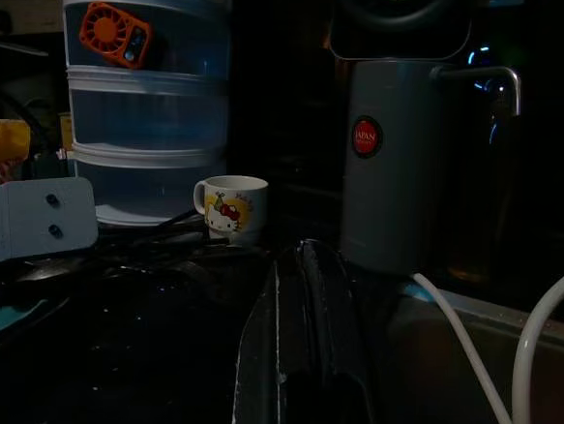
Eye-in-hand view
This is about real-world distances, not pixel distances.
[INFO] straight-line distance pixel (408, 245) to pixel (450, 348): 5 inches
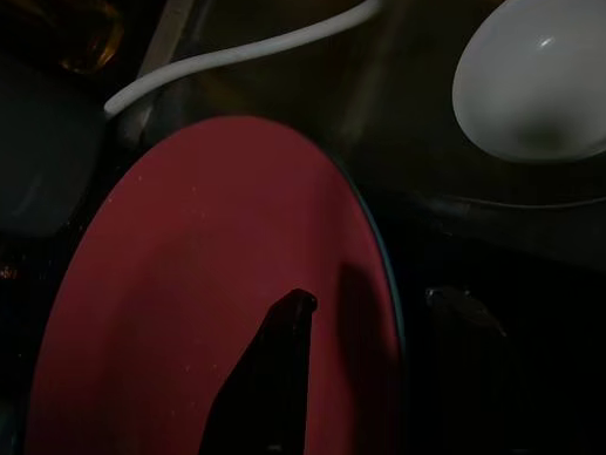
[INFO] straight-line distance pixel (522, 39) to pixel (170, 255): 12 inches
